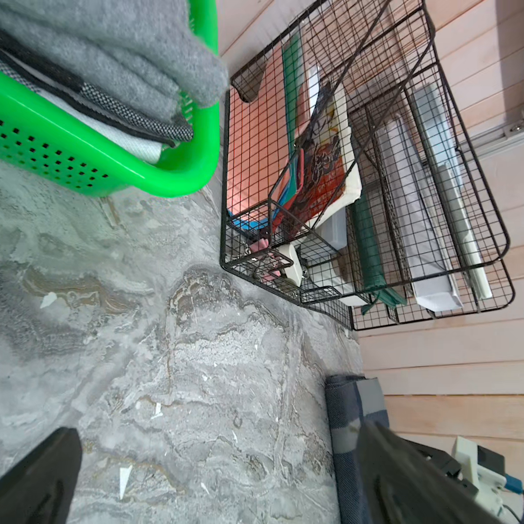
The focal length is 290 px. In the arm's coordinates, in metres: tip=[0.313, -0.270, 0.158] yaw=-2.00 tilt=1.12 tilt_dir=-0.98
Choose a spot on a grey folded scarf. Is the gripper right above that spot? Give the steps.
Grey folded scarf: pixel (127, 43)
Going straight down, the gripper lands at: (52, 418)
Error right in the picture ~ -0.041 m (measured in the arm's xy plane; from this camera angle, the point appears right of the landing spot)
Error up in the picture ~ 0.166 m
Picture right, in the arm's axes = (cos(yaw), sin(yaw)) = (cos(-2.00), sin(-2.00)) = (-0.416, -0.909)
Picture up, in the arm's axes = (-sin(yaw), cos(yaw)) = (0.909, -0.416)
Move = error right * picture right + error up * picture up = -0.041 * (-0.416, -0.909) + 0.166 * (0.909, -0.416) = (0.168, -0.032) m
Target = tip + move = (0.313, -0.270) + (0.168, -0.032) = (0.481, -0.302) m
Distance to move = sqrt(0.168**2 + (-0.032)**2) = 0.171 m
Lined up (within 0.02 m)? 0.171 >= 0.02, so no
